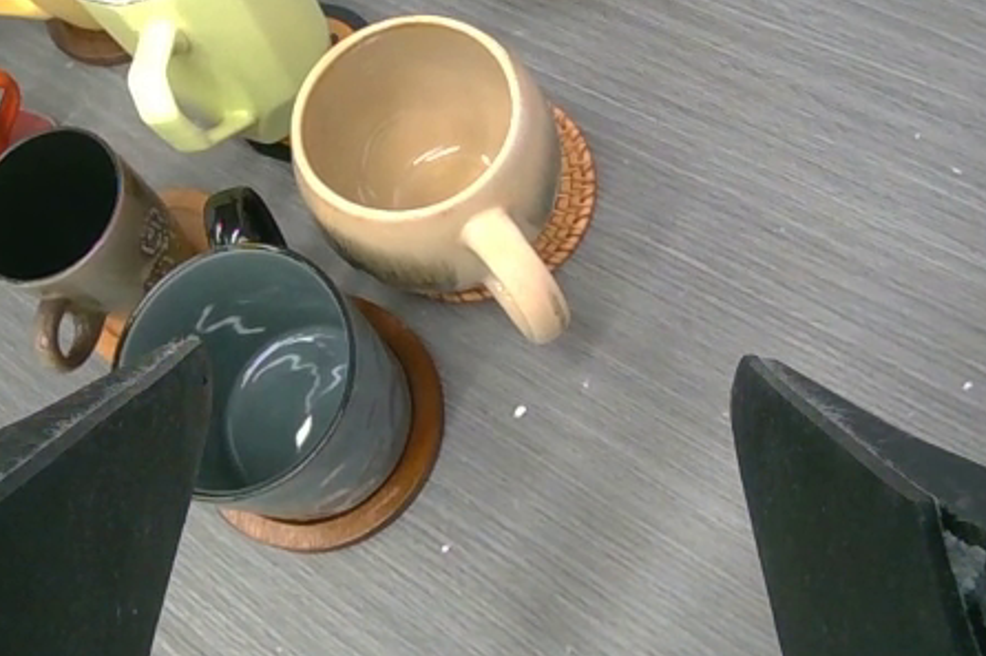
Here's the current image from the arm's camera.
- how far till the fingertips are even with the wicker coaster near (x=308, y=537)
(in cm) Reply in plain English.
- The approach depth from the fingertips to the wicker coaster near (x=308, y=537) is about 7.7cm.
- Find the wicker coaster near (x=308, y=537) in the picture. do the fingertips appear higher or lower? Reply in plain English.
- The fingertips are higher in the picture.
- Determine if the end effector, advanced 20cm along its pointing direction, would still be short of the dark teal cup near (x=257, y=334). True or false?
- false
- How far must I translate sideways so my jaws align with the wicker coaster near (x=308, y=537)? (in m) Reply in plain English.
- The sideways correction needed to align the end effector with the wicker coaster near (x=308, y=537) is 0.066m left.
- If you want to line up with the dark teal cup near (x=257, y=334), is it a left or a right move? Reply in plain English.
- Aligning the TCP with the dark teal cup near (x=257, y=334) requires a shift to the left.
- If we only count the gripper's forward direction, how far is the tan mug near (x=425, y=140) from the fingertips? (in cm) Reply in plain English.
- Only counting the approach direction, the tan mug near (x=425, y=140) is forward of the fingertip plane by 22.5cm.
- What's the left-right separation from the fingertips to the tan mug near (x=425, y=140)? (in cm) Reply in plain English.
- With respect to the gripper tips, the lateral displacement of the tan mug near (x=425, y=140) is 2.2cm left.
